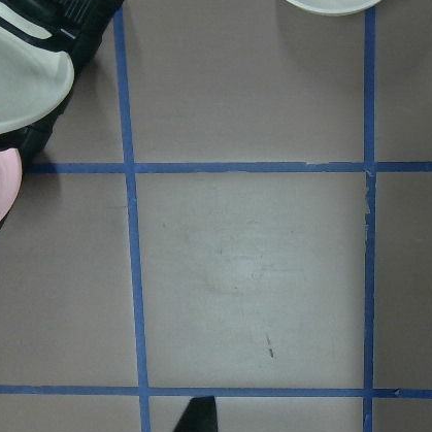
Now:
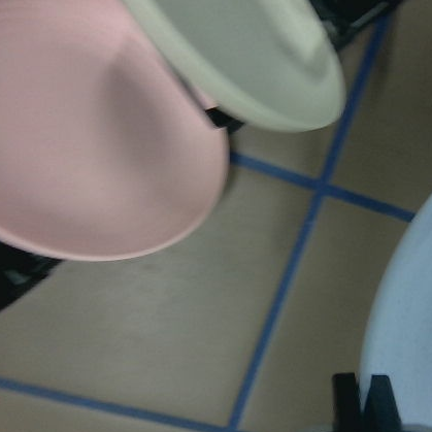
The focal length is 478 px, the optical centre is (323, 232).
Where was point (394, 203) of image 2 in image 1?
[193, 160]
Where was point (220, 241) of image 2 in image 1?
[69, 239]
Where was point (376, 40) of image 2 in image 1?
[121, 31]
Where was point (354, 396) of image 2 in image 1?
on the gripper
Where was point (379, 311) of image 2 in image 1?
moved
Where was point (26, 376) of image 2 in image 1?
out of view
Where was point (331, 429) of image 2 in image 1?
on the gripper
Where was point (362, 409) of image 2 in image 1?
on the gripper
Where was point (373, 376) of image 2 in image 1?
on the gripper
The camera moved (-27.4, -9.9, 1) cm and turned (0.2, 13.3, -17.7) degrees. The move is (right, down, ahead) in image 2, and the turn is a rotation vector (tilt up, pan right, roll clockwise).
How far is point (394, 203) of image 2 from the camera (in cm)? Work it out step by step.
Same point in image 1: (193, 160)
Lens distortion: small
With the camera's turn undone = (193, 160) rotated by (-0.2, -13.3, 17.7) degrees = (97, 98)
Parallax in x = 97 - 394 = -297 px
Pixels from centre = 97 - 323 = -226 px
Depth = (focal length * move right - pixels from centre * move ahead) / parallax = (478 * (-27.4) - (-226) * 1) / (-297) = (-13097.2 - (-226)) / (-297) = -12871.2 / (-297) = 43.3 cm
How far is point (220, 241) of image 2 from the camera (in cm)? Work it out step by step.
Same point in image 1: (69, 239)
Lens distortion: small
With the camera's turn undone = (69, 239) rotated by (-0.2, -13.3, 17.7) degrees = (-83, 132)
Parallax in x = -83 - 220 = -303 px
Pixels from centre = -83 - 323 = -406 px
Depth = (focal length * move right - pixels from centre * move ahead) / parallax = (478 * (-27.4) - (-406) * 1) / (-303) = (-13097.2 - (-406)) / (-303) = -12691.2 / (-303) = 41.9 cm
